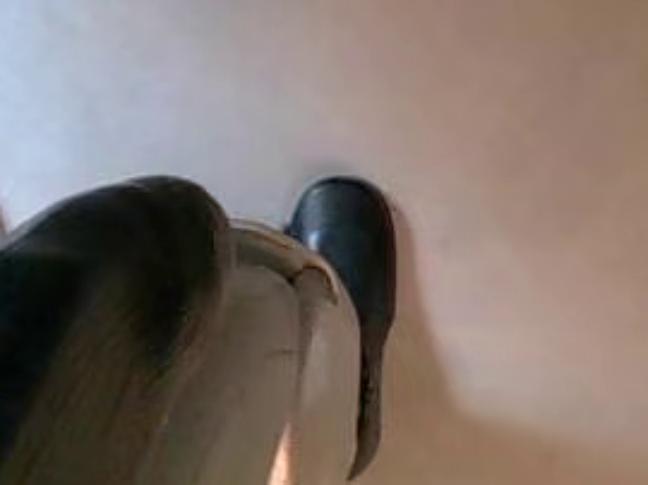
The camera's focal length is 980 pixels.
What is the depth value of the surface at (118, 85)?
A. 25 inches
B. 44 inches
C. 14 inches
A.
Am I right that the surface at (387, 262) is closer to the camera than the surface at (82, 205), or not?
A. No
B. Yes
A.
camera to the surface at (378, 186) distance pls
A. 6 inches
B. 25 inches
C. 3 inches
D. 12 inches
B.
